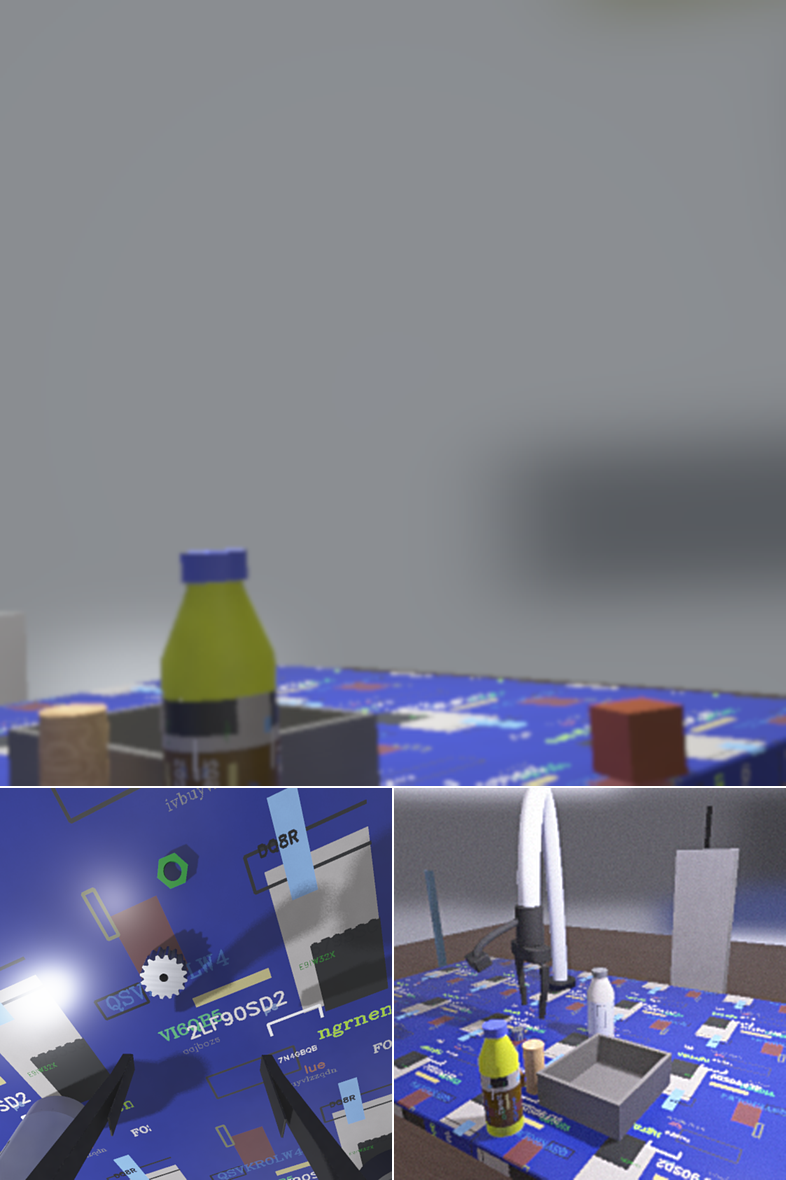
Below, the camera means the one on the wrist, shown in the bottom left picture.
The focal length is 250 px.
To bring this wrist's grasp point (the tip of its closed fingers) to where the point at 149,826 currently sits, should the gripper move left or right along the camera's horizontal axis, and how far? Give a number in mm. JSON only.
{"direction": "left", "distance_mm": 26}

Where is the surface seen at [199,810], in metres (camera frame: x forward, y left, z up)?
(0.135, -0.002, 0.094)

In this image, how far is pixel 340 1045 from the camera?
0.663 feet

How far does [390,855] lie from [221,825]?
0.103 m

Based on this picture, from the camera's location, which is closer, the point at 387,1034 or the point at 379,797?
the point at 379,797

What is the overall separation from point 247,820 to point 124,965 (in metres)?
0.113

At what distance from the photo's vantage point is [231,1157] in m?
0.250

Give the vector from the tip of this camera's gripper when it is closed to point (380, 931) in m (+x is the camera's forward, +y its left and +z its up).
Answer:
(0.018, -0.123, 0.082)

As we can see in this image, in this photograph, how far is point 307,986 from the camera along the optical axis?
180 mm

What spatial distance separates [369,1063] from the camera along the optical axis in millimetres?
212

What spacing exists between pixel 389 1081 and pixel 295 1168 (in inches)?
5.29

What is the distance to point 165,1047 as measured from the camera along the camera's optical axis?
19.4 centimetres

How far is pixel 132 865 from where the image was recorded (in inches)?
5.65

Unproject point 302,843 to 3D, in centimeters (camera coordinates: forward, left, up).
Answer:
(14.4, -6.1, 8.1)

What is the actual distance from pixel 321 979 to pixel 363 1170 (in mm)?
237

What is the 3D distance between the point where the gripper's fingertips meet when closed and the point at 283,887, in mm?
118

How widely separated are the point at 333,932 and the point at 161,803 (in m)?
0.131

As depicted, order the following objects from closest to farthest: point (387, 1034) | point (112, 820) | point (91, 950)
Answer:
point (112, 820), point (91, 950), point (387, 1034)

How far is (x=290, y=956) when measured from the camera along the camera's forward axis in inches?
6.71

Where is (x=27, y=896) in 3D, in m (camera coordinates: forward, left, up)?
(0.147, 0.100, 0.052)

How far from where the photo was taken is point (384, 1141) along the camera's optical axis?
0.253 meters

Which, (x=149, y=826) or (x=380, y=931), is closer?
(x=149, y=826)

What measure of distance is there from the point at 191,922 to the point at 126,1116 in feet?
0.586

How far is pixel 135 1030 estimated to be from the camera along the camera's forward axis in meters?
0.187

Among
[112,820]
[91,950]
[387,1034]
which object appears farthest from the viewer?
[387,1034]
